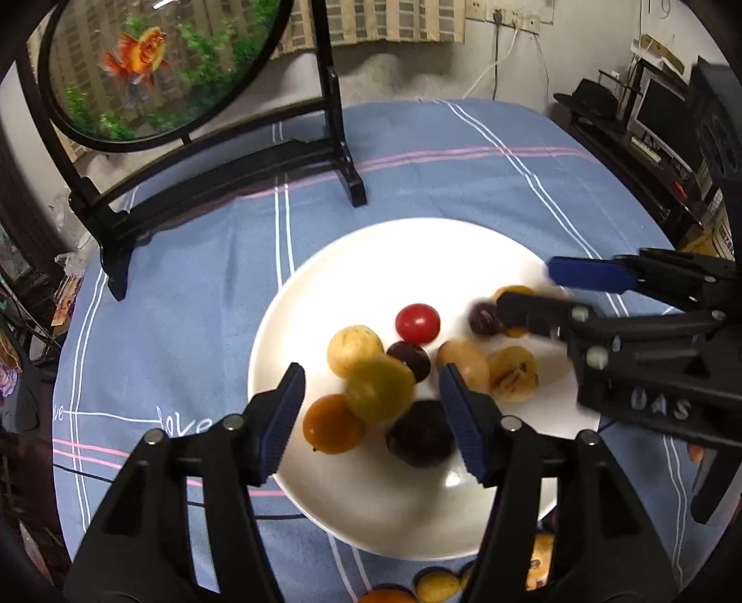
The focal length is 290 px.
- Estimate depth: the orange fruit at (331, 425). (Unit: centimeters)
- 15.1 cm
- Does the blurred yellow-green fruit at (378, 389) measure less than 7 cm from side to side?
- yes
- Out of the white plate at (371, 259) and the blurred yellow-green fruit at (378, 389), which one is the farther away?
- the white plate
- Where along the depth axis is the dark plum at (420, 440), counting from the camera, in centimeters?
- 15.0 cm
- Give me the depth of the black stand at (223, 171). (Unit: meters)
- 0.285 m
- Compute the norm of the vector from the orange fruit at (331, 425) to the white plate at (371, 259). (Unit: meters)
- 0.134 m
